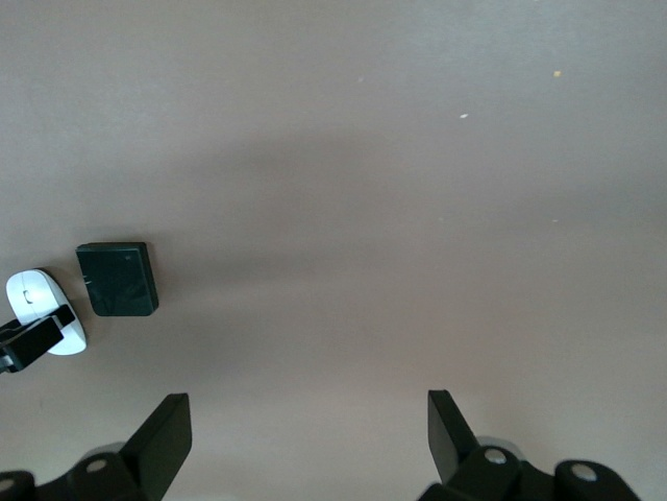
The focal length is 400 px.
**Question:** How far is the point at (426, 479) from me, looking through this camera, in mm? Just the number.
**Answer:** 530

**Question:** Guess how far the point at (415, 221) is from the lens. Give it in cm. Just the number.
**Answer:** 40.1

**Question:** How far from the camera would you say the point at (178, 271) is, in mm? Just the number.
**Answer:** 443

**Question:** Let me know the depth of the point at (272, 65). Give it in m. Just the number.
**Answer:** 0.357

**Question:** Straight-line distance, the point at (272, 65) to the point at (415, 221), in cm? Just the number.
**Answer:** 19.7

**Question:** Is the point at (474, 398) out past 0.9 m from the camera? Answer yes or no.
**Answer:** No.

